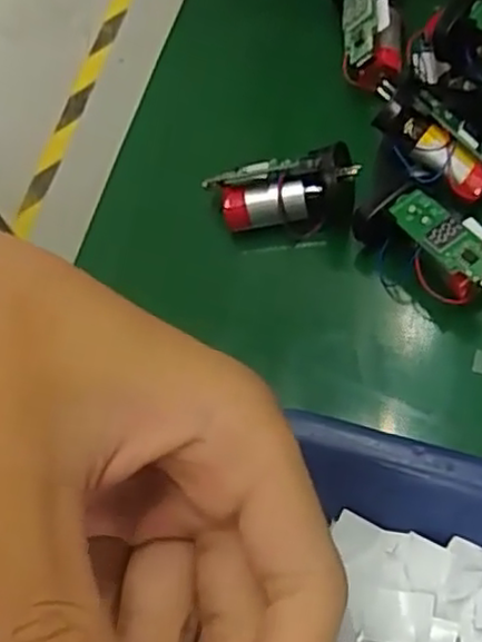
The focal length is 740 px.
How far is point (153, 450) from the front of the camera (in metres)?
0.155

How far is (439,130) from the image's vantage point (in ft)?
0.834

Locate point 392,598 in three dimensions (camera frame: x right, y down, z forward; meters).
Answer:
(0.043, 0.079, 0.199)

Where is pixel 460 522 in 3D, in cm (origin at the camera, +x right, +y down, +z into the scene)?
(6.3, 5.8, 19.9)

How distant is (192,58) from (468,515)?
0.883 ft

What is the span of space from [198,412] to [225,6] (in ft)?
0.821

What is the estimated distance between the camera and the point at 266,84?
0.384 m

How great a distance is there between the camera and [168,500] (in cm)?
17.0

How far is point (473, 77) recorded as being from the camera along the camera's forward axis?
0.862 feet

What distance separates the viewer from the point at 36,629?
12.5 cm

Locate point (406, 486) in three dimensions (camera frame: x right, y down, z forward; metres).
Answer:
(0.047, 0.048, 0.202)

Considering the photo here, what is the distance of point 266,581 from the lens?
0.498ft

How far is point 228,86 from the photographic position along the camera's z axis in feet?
1.278

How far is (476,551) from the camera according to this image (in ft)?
0.658

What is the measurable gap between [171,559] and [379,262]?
0.459ft
